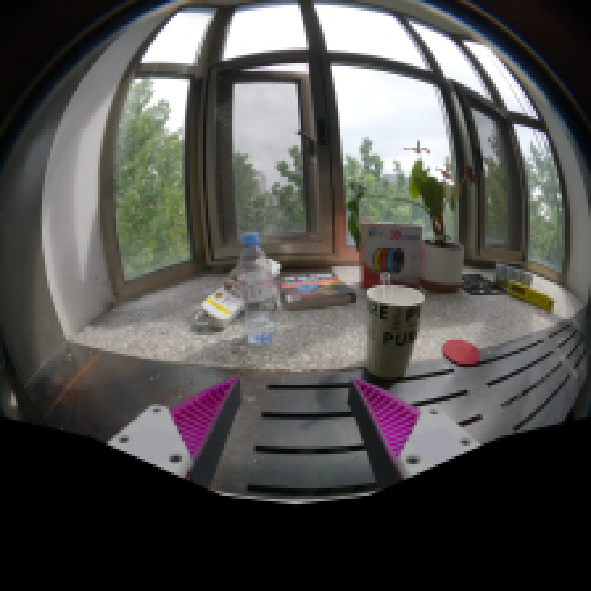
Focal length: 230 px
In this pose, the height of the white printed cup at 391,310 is 129 mm.
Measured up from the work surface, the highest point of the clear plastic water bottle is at 201 mm.
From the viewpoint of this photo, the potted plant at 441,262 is 617 mm away.
